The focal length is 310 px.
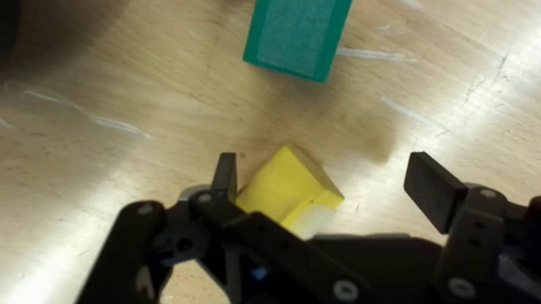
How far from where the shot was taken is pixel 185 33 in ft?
0.50

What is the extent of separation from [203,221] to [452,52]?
0.481 ft

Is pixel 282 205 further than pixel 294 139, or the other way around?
pixel 294 139

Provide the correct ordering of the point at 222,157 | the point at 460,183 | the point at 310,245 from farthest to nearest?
the point at 222,157, the point at 460,183, the point at 310,245

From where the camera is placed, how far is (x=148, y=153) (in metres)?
0.17

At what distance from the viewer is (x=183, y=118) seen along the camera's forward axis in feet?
0.54

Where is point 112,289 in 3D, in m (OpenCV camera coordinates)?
(-0.038, 0.033, 0.074)

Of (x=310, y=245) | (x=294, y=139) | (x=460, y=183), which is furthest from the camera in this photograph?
(x=294, y=139)

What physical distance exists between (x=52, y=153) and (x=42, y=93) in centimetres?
3.2

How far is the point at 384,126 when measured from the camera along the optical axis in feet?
0.55

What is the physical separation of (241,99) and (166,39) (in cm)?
4.7

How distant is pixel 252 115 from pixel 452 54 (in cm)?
10.7

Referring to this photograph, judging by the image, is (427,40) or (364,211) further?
(364,211)

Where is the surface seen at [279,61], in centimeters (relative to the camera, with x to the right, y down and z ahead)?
(0.3, -3.9, 13.1)

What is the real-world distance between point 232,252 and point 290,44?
0.280ft

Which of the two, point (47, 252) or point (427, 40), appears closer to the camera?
point (427, 40)

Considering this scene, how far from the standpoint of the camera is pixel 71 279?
196 mm

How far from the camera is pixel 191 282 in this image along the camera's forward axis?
199 mm

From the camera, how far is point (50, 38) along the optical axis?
0.15 meters

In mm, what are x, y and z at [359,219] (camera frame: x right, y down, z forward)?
(53, 40, 187)

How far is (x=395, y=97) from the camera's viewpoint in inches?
6.46

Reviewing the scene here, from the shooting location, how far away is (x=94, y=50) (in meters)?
0.15

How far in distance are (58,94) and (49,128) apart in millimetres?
20
